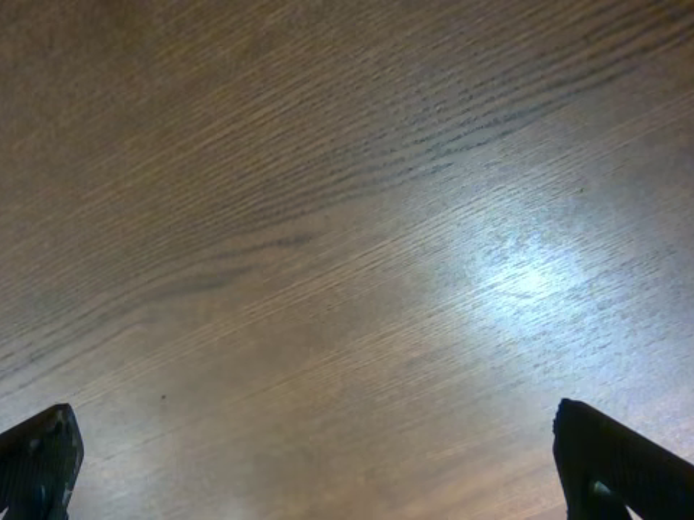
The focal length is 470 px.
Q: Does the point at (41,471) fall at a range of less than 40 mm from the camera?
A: Nope
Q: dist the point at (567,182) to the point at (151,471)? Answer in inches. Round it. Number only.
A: 12
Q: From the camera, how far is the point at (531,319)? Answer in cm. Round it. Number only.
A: 28
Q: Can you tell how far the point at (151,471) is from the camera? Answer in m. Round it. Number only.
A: 0.29
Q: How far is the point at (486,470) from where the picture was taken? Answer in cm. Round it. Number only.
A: 34
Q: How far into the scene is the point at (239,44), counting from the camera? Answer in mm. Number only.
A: 195
